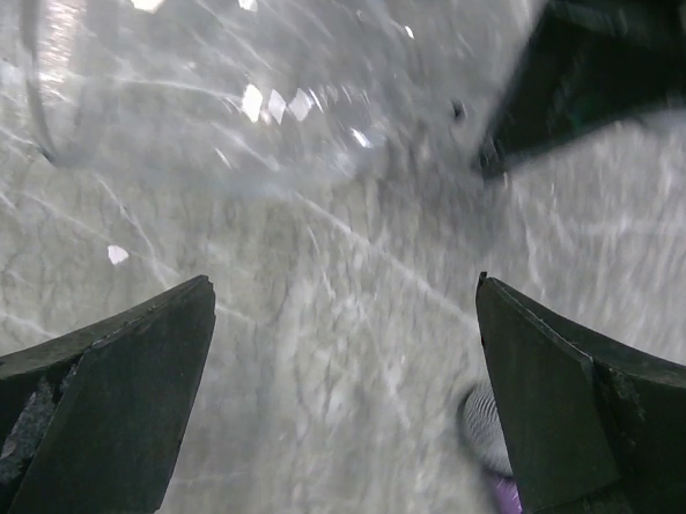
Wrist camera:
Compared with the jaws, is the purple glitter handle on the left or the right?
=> right
